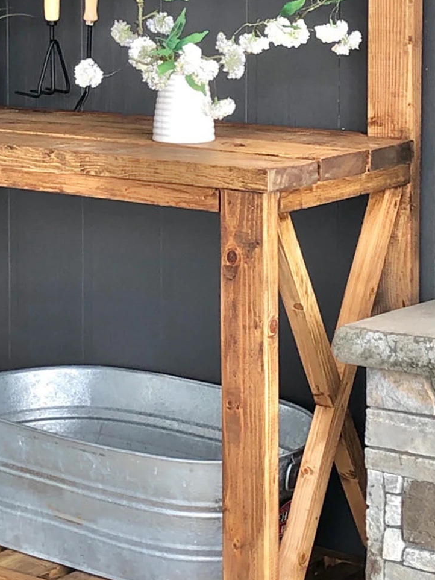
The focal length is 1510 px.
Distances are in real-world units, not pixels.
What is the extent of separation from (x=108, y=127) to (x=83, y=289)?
1.78ft

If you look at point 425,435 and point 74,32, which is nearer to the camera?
point 425,435

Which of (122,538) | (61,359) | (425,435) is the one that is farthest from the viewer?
(61,359)

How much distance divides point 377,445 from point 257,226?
1.37ft

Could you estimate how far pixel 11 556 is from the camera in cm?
315

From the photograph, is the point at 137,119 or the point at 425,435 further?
the point at 137,119

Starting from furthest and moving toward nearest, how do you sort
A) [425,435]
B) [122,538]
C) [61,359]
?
[61,359], [122,538], [425,435]

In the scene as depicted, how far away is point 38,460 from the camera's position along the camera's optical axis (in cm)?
301

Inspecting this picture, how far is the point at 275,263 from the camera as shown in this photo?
2559mm

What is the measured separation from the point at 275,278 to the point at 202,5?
2.84 ft

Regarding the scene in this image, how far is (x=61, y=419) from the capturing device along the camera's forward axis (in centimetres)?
342

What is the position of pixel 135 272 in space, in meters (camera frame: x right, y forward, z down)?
(-0.18, 3.40, -0.04)

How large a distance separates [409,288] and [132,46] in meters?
0.71

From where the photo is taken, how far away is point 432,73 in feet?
9.50

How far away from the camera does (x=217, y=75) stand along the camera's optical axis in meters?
3.16

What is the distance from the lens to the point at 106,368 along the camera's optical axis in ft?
11.1

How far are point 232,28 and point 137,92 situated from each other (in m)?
0.30

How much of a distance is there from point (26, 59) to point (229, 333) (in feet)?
3.92

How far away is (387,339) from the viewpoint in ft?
8.17

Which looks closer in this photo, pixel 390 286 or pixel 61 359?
pixel 390 286

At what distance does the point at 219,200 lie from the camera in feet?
8.40

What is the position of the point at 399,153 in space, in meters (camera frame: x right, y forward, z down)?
(0.34, 2.85, -0.26)

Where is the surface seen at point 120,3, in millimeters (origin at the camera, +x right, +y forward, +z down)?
(-216, 3327, -636)
